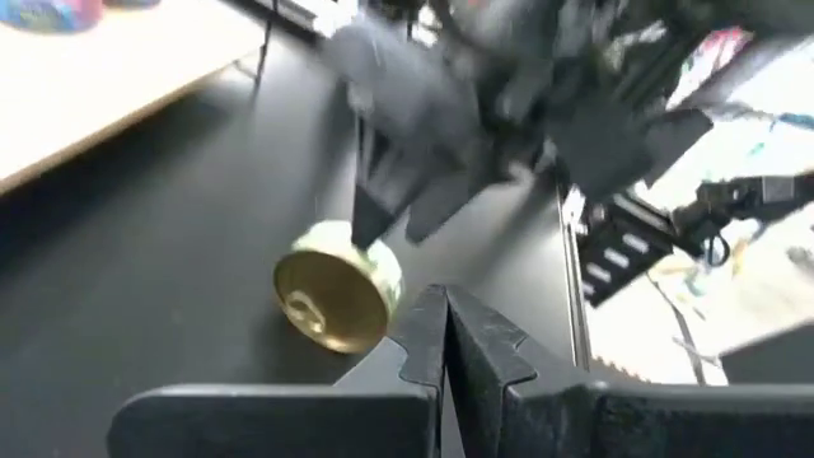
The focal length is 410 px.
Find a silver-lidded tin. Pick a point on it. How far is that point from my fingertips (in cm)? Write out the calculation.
Where the fingertips would meet: at (447, 305), depth: about 11.0 cm
Silver-lidded tin: at (337, 284), depth: about 25.4 cm
Forward = object depth - fingertip depth = 25.4 - 11.0 = 14.4 cm
Right of the fingertips: about -5.4 cm
Down from the fingertips: about 1.2 cm
Straight-line distance = sqrt(forward^2 + right^2 + down^2) = sqrt(14.4^2 + (-5.4)^2 + 1.2^2) = 15.4 cm
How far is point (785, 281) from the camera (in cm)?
332.5
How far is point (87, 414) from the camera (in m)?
0.214
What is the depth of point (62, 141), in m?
0.266
